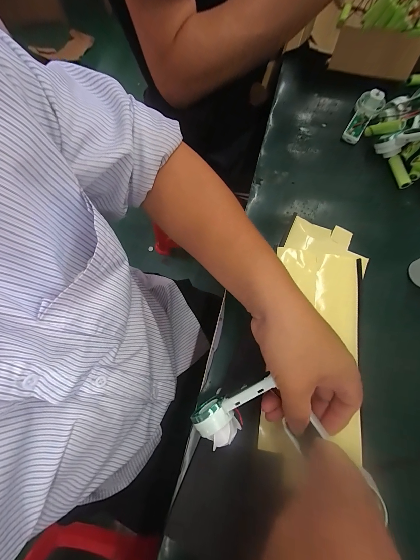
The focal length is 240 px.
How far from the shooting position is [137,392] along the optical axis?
10.71 inches

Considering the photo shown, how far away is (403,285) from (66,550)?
3.445ft

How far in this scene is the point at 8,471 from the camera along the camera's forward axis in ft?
0.583

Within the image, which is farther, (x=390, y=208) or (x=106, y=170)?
(x=390, y=208)

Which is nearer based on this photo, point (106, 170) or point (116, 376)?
point (106, 170)

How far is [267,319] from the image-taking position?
19.5 cm

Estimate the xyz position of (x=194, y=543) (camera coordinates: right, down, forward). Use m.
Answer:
(-0.014, 0.243, 0.222)

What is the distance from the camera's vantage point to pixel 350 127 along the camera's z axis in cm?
36.6

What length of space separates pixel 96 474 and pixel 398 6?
838 mm

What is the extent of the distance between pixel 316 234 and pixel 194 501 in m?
0.333

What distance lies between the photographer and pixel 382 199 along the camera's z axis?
34.0cm

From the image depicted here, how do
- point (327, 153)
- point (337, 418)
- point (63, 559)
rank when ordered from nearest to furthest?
point (337, 418)
point (327, 153)
point (63, 559)

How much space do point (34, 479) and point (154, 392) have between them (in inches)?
5.44

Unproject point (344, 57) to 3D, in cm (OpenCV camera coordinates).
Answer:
(23.6, -39.0, 42.1)

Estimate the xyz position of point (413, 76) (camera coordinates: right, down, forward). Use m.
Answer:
(0.339, -0.339, 0.401)

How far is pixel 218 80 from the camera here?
357mm

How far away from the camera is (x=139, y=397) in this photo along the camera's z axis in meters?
0.275

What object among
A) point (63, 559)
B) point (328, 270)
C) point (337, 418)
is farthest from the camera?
point (63, 559)

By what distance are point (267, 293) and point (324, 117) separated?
35.6cm

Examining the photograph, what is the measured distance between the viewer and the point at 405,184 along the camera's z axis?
33.8 centimetres

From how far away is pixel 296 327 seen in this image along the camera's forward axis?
184mm

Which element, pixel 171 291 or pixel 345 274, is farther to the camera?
pixel 171 291

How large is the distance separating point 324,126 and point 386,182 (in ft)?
0.447
